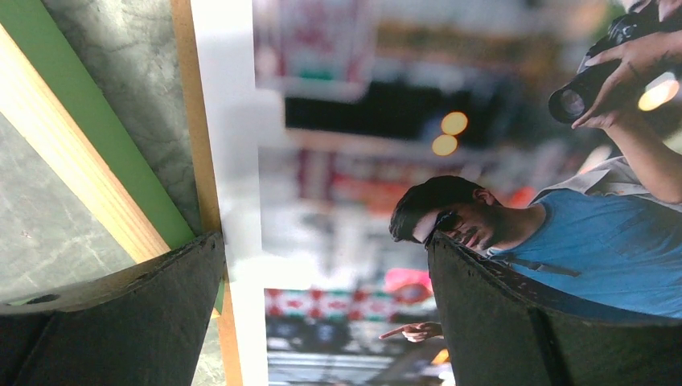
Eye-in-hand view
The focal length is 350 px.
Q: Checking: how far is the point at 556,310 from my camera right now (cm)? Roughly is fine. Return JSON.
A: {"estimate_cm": 7}
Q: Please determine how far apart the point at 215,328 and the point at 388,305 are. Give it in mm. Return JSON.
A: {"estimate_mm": 100}
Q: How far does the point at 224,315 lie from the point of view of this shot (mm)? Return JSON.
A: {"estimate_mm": 188}
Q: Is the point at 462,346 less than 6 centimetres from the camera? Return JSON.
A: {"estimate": false}
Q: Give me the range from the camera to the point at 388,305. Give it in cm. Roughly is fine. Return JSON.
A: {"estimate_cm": 19}
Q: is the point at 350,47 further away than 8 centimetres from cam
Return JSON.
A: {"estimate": true}
